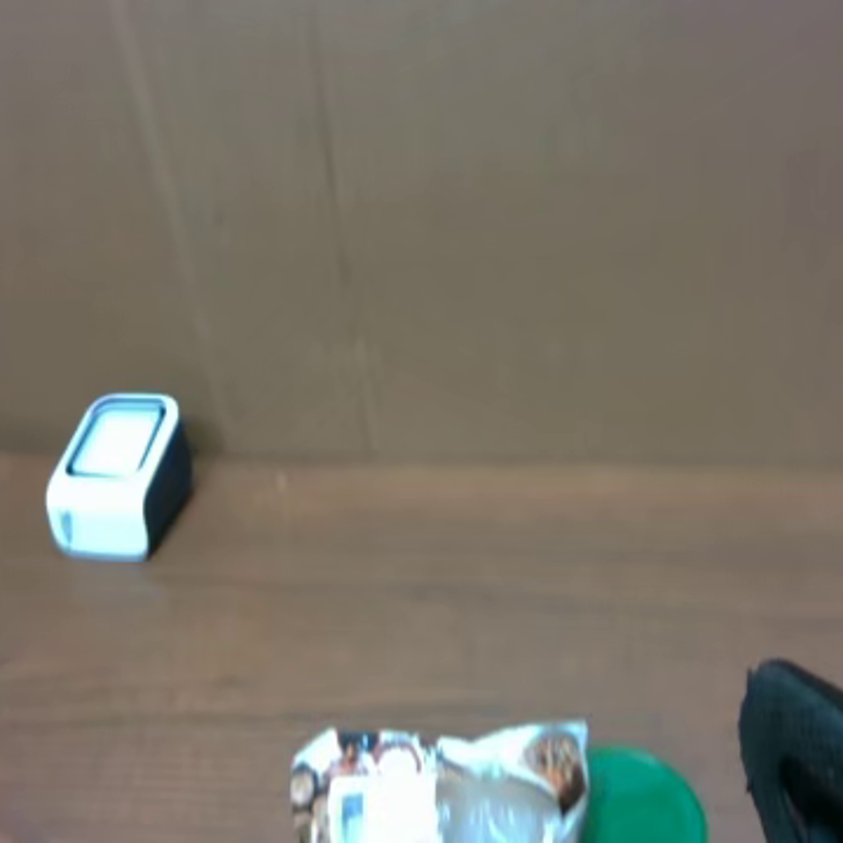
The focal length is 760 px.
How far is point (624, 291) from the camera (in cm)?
58.8
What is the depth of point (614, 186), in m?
0.548
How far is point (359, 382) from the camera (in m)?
0.679
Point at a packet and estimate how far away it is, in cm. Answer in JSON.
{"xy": [382, 785], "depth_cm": 32.3}
